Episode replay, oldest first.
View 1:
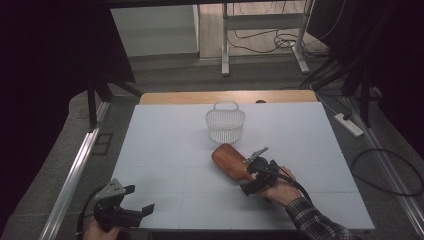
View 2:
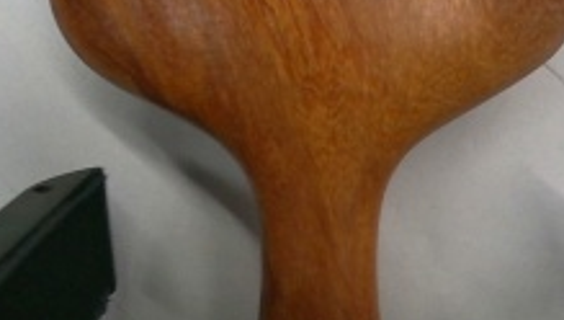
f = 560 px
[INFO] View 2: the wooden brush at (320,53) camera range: 3.0 inches
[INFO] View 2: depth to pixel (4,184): 4.4 inches
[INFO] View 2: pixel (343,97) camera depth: 3.0 inches
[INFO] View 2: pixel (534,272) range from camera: 4.2 inches
